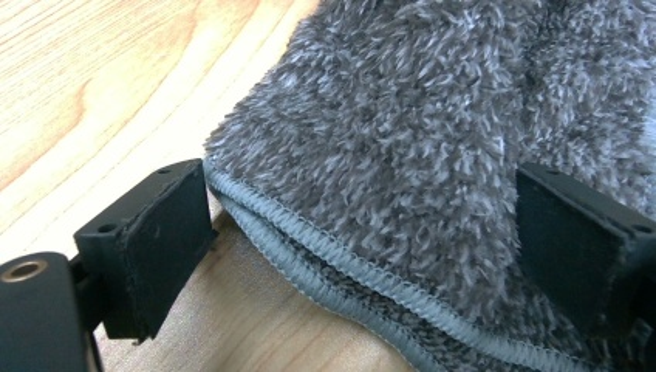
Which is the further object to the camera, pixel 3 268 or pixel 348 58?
pixel 348 58

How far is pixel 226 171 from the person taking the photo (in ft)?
0.289

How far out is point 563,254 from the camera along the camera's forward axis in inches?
2.98

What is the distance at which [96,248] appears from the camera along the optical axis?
0.200 feet

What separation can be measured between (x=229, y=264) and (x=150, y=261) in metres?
0.042

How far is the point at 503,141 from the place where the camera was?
96mm

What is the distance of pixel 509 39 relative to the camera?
0.349 ft

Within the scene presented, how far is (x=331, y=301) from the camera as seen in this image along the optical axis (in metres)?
0.093

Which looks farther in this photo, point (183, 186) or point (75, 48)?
point (75, 48)

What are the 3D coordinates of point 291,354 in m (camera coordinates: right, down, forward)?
(-0.011, 0.051, 0.102)

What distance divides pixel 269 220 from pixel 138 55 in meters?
0.086

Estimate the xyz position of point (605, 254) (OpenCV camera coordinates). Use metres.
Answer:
(0.055, 0.014, 0.067)

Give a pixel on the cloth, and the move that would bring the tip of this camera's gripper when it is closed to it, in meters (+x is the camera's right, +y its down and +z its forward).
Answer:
(403,117), offset (0.018, -0.016, -0.005)

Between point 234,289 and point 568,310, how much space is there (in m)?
0.090

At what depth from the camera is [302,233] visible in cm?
9.7

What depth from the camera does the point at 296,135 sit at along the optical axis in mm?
101

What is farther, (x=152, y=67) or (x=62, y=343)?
(x=152, y=67)

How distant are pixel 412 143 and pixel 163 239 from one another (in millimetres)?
70
